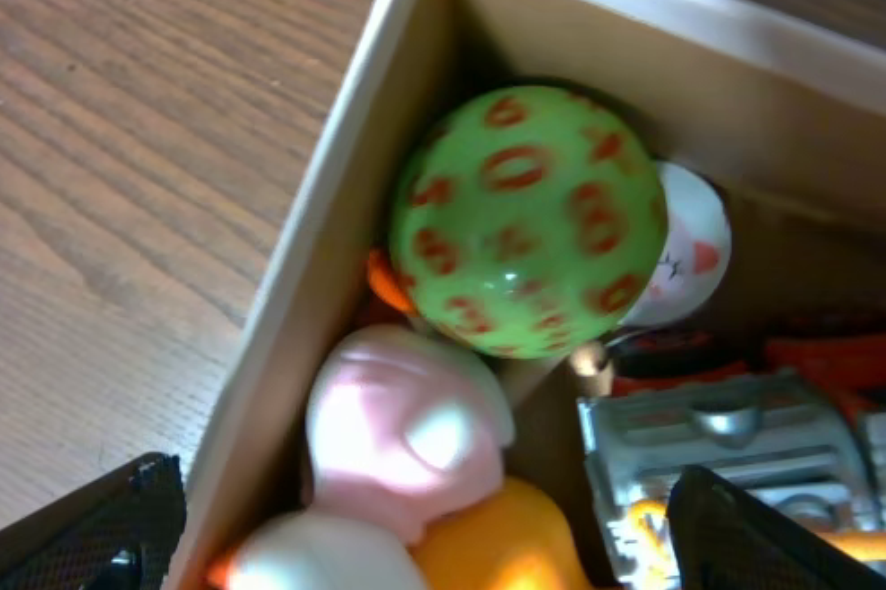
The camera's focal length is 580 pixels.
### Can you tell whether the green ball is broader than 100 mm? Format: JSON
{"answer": false}

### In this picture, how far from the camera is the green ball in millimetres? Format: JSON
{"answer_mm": 123}

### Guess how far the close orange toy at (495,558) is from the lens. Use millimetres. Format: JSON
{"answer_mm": 141}

